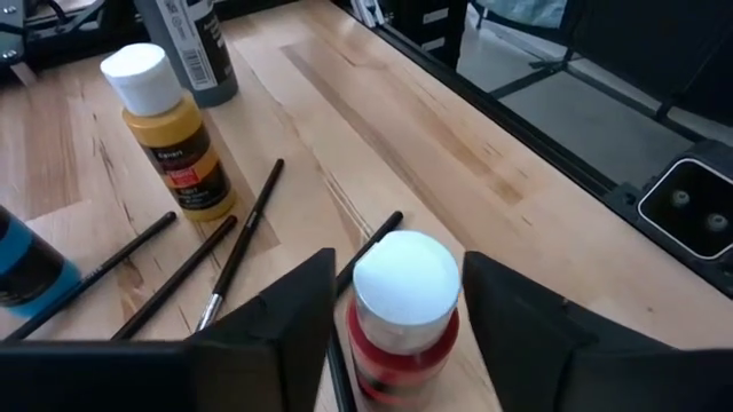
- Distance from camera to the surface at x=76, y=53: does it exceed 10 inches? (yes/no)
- yes
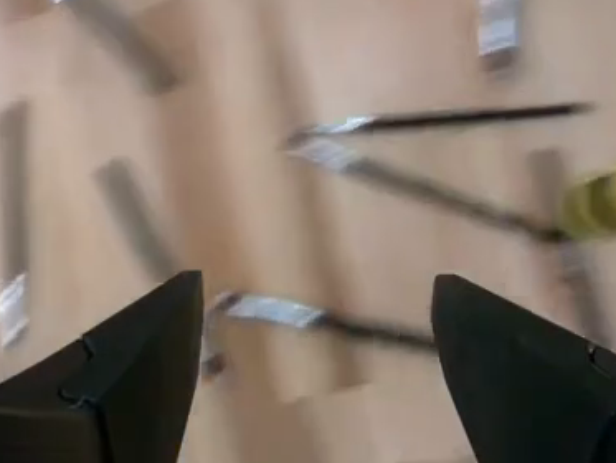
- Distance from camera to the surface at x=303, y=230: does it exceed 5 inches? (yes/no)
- yes
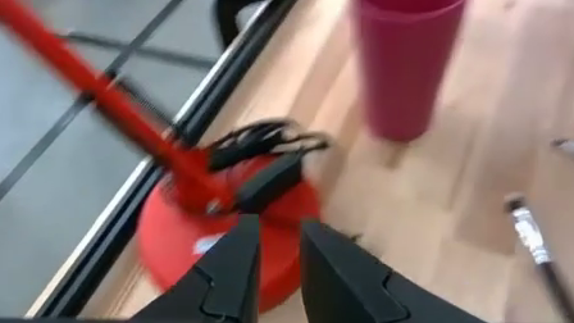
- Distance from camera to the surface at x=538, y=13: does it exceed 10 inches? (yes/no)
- yes
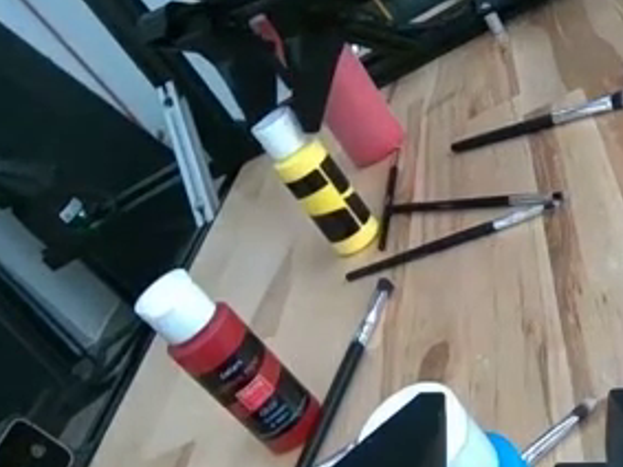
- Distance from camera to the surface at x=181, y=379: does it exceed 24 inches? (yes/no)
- no
